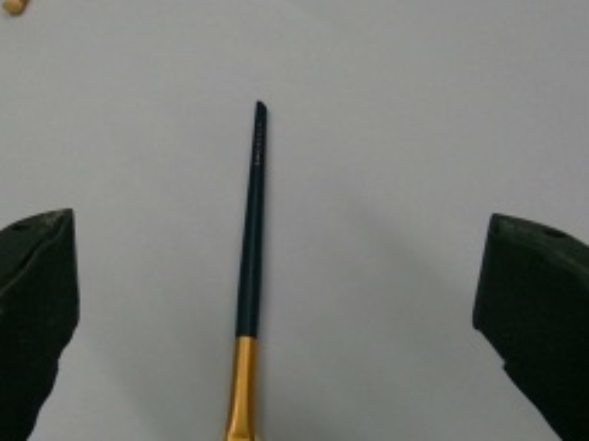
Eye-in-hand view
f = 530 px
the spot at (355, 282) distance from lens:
19.2 cm
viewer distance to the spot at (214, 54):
25.1 cm
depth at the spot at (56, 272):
8.0 cm
